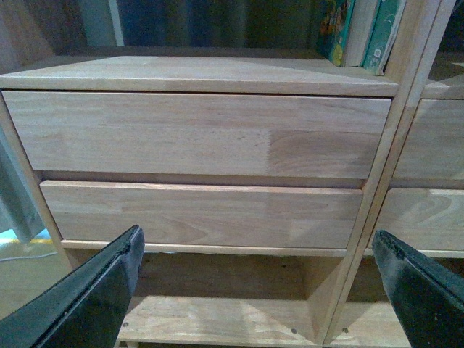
Prompt: Looking at the gripper, is the upright books located at column 383, row 33 off to its left or its right?
Response: right

Prompt: How deep is the upright books located at column 383, row 33 relative to the fingertips, in the gripper's pointing direction?
Response: 372 millimetres

Prompt: How much do I need to move up or down, in my own frame, to center the gripper on the upright books located at column 383, row 33?
Response: up by 43 millimetres

